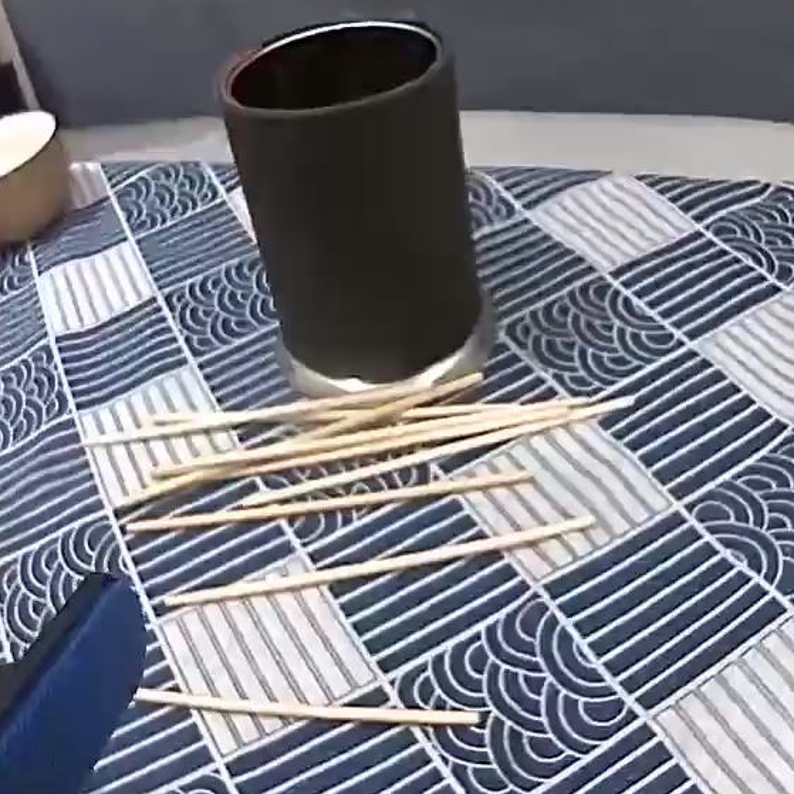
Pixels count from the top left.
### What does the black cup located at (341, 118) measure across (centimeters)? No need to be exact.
10

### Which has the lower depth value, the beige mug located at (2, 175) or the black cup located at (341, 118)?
black cup

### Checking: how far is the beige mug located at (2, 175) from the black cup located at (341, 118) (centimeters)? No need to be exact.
34

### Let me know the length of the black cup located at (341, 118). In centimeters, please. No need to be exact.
18

